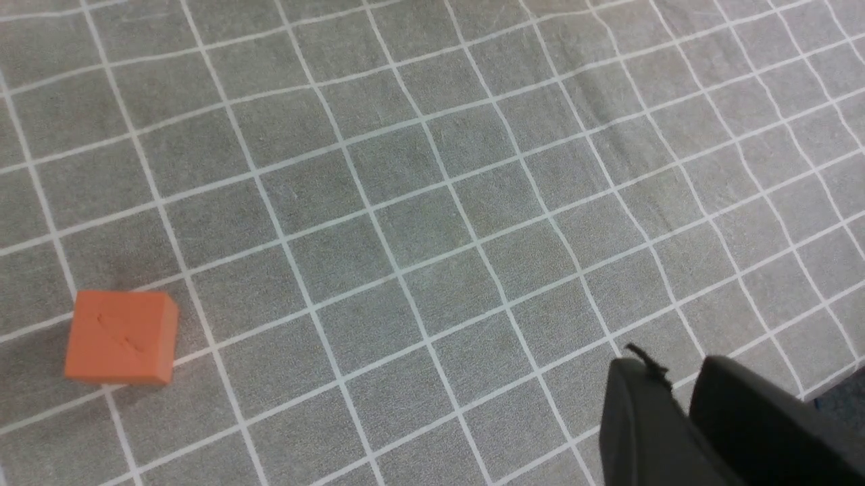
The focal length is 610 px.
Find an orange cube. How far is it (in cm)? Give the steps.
Location: (124, 321)
Edge pixels: (120, 382), (122, 291)
Apparent size = √((122 - 120)² + (382 - 291)²) = 91 px
True size ≈ 3.7 cm
Depth = focal length × true size / apparent size = 610 × 3.7 / 91 = 24.8 cm
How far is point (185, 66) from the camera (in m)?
0.325
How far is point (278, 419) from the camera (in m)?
0.289
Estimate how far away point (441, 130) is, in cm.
35.1
